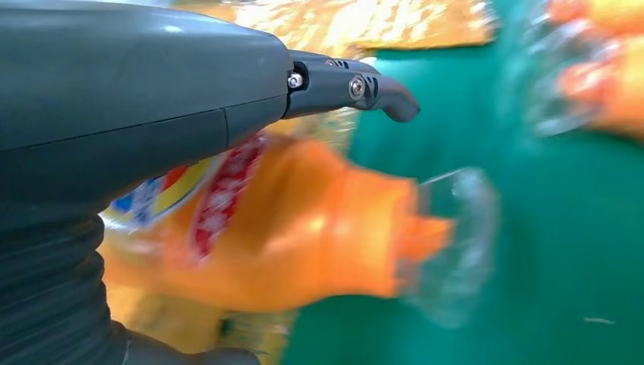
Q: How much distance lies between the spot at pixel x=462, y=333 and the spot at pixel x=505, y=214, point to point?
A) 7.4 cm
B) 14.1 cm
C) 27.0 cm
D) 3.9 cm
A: A
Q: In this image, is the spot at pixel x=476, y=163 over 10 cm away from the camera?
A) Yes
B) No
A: A
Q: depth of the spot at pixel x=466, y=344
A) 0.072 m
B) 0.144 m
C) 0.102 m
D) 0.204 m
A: B
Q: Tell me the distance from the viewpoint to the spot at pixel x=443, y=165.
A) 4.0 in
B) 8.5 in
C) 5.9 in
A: B
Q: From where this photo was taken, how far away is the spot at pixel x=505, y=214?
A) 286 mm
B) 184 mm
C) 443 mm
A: B
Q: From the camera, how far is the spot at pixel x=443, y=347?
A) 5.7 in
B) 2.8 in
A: A
